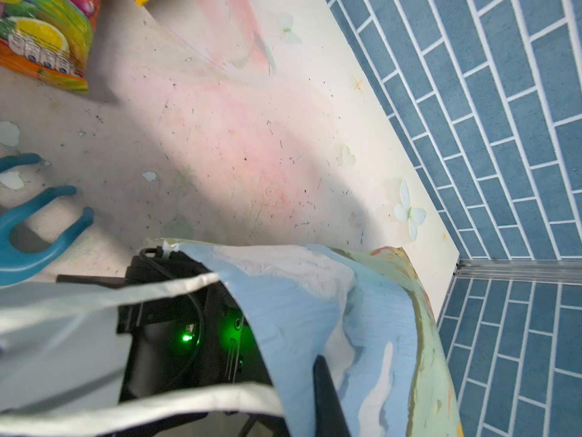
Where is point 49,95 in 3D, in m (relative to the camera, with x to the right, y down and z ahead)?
(-0.204, -0.097, 0.228)

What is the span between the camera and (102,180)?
0.240 meters

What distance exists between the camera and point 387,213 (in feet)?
1.473

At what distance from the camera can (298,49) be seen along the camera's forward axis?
0.378m

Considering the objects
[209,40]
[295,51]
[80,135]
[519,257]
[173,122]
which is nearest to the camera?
[80,135]

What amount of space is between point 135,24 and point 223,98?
0.099m

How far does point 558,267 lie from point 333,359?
2.145 ft

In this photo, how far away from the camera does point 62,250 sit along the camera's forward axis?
0.205 meters

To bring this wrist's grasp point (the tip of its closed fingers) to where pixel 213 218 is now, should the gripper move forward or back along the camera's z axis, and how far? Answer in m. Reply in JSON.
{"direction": "forward", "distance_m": 0.195}

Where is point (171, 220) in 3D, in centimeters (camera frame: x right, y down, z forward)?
(-12.3, 0.3, 26.4)

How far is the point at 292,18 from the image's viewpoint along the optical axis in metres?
0.377

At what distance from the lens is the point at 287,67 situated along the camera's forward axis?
36.5cm

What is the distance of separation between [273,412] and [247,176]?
0.268 m

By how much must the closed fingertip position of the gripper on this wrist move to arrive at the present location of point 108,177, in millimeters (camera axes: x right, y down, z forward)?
(-174, -89, 150)

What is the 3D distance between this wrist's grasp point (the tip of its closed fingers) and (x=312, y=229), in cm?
27.0

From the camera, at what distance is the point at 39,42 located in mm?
198

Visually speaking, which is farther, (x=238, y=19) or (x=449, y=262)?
(x=449, y=262)

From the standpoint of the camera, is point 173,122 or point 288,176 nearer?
point 173,122

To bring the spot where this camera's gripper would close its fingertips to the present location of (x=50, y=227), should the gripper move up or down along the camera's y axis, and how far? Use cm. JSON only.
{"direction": "up", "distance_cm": 4.7}

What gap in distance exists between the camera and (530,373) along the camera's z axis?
15.68 inches

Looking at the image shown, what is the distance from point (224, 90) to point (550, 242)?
644mm

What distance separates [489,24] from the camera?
0.326 meters

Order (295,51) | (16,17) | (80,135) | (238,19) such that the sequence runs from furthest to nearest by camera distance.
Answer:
(295,51), (238,19), (80,135), (16,17)

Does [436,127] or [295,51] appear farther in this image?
[436,127]

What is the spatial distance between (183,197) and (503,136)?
0.498 metres

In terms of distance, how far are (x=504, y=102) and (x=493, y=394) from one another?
47.3cm

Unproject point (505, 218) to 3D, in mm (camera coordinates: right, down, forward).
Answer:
(446, 0, 480)
